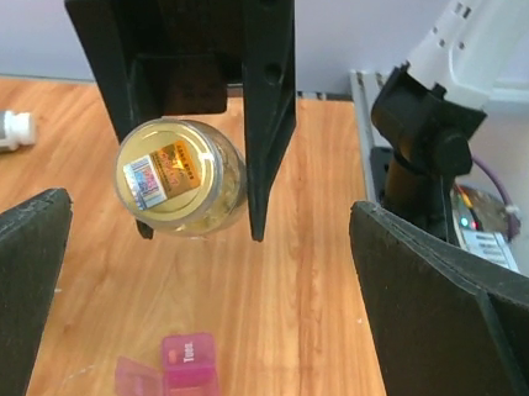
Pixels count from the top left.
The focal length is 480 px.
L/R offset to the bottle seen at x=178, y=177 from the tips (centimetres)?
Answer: left 1.1
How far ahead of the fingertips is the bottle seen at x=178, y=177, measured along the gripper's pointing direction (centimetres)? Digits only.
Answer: 2.1
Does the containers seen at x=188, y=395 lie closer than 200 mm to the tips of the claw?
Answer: No
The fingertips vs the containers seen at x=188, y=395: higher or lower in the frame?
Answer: Higher
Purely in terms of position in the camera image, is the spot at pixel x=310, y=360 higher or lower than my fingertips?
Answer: Lower
